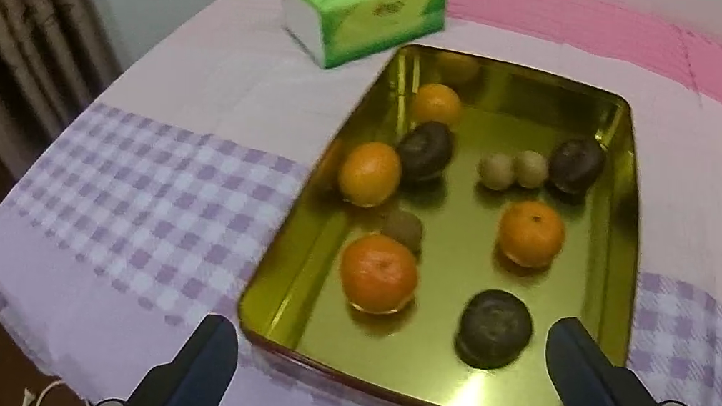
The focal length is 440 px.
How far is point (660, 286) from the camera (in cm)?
23.5
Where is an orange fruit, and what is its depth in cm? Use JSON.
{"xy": [378, 269], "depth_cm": 21.4}
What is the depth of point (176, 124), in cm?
33.4
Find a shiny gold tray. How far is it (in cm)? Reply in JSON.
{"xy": [294, 310], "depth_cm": 23.4}
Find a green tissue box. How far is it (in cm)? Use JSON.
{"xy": [350, 11], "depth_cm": 34.3}
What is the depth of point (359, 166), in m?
0.258
